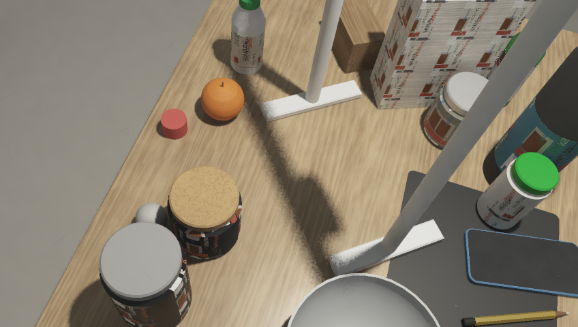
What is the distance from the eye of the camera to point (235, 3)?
91.2 centimetres

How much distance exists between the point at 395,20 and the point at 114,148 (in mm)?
1179

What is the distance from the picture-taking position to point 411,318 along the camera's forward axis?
2.052 ft

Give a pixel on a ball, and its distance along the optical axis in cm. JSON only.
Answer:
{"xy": [152, 214], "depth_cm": 65.3}

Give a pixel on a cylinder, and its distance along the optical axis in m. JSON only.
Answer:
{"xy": [174, 123], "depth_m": 0.741}

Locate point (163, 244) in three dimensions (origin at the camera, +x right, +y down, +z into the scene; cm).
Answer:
(-12.6, 8.2, 52.9)

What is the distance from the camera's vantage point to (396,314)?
0.635 meters

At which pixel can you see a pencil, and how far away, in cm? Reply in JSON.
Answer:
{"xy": [511, 317], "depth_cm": 66.5}

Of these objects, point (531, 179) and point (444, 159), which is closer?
point (444, 159)

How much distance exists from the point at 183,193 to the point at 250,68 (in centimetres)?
28.9

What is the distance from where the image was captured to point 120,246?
52.3 centimetres

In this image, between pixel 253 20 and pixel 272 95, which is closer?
pixel 253 20

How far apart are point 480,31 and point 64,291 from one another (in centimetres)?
62.1

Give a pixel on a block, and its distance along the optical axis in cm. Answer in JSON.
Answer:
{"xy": [357, 37], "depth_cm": 80.7}

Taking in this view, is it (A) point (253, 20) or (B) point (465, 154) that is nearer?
(B) point (465, 154)

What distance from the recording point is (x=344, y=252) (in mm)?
684

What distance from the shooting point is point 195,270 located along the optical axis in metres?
0.663

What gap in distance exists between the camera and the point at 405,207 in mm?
596

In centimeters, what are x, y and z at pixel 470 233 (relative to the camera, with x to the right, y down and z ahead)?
(24.8, 9.6, 72.1)

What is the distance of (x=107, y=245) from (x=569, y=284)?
22.97 inches

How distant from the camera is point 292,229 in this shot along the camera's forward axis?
705mm
